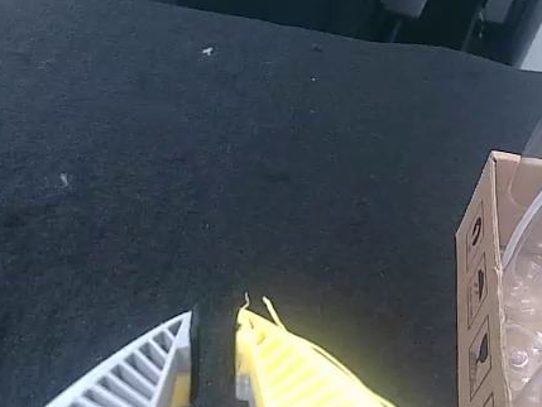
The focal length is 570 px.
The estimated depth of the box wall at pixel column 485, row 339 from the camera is 20.9 centimeters.
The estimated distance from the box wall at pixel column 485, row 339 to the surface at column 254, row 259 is 10.8 centimeters.
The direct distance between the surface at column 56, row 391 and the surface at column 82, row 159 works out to 13.6 centimeters.
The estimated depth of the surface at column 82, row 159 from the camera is 31.0 centimeters.
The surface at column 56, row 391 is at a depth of 21.4 centimeters.
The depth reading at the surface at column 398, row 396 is 22.9 centimeters.
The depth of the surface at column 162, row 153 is 32.1 centimeters.
